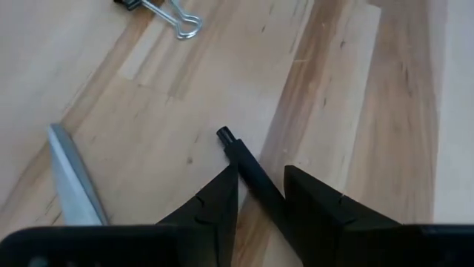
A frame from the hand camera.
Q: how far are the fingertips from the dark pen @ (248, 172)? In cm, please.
About 0.7 centimeters.
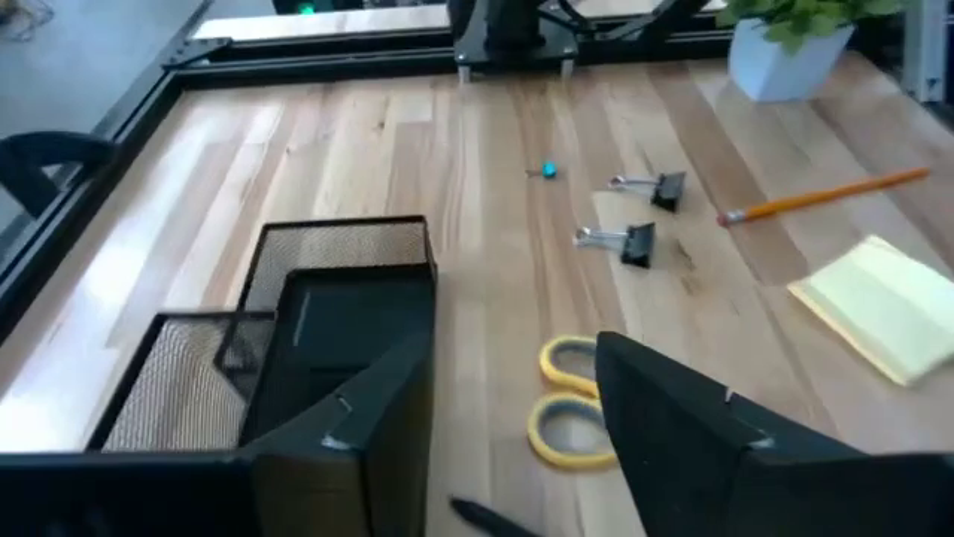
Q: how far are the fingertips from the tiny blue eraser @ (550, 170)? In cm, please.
About 31.1 centimeters.
